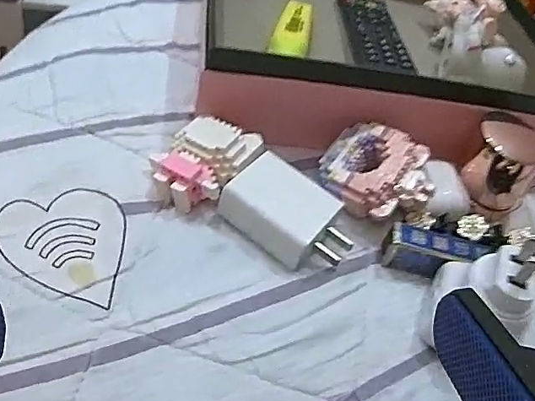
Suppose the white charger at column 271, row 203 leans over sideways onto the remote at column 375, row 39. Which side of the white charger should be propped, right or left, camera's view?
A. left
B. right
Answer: B
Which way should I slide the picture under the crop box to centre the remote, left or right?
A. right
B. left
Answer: B
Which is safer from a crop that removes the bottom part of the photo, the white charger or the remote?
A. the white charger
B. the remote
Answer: B
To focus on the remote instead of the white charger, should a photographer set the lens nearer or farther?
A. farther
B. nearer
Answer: A
